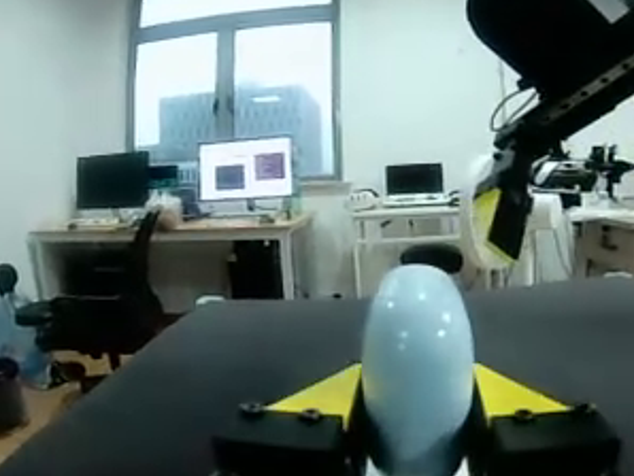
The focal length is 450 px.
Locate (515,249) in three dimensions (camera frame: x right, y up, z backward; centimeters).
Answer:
(9.6, -0.7, -20.3)

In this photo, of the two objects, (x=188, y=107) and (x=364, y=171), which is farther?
(x=188, y=107)

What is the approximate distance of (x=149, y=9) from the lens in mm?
2948

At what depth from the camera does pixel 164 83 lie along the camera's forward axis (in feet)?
9.903

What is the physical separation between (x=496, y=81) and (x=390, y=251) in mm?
1330

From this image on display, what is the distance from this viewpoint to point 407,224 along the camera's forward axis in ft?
7.645

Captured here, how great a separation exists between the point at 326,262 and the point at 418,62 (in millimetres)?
1391

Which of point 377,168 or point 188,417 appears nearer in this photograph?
point 188,417

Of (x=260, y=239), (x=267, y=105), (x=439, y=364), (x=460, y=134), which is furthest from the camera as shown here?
(x=267, y=105)

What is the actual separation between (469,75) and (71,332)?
2.597 metres

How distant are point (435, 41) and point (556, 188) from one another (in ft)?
4.894

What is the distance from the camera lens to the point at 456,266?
1940mm

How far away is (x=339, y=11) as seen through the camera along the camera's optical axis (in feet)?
8.846

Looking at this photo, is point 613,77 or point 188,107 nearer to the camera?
point 613,77

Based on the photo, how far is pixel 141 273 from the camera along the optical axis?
1667mm

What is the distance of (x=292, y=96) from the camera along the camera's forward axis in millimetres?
2877

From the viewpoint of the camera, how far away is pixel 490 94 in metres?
2.590

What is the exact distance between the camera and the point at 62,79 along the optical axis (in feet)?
8.053

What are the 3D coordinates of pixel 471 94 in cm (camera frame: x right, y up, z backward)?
(95.8, 91.3, -261.0)

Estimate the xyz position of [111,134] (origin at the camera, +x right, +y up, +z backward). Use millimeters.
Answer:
(-1552, 709, -3014)

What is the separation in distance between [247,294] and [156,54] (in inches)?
78.23

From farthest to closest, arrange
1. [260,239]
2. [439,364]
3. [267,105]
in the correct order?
[267,105] → [260,239] → [439,364]

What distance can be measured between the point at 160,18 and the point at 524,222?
3439 millimetres
